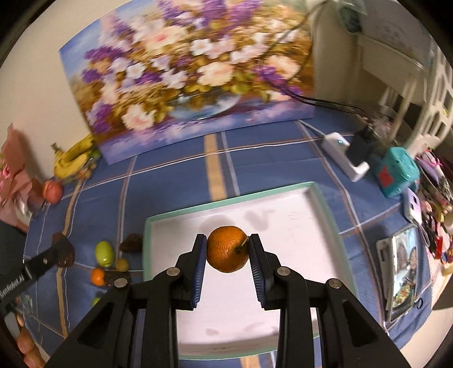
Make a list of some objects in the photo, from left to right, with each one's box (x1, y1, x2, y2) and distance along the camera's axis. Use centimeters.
- green fruit: [95, 241, 115, 267], 24.3 cm
- white tray: [143, 183, 355, 359], 25.9 cm
- white power strip: [322, 132, 370, 182], 30.2 cm

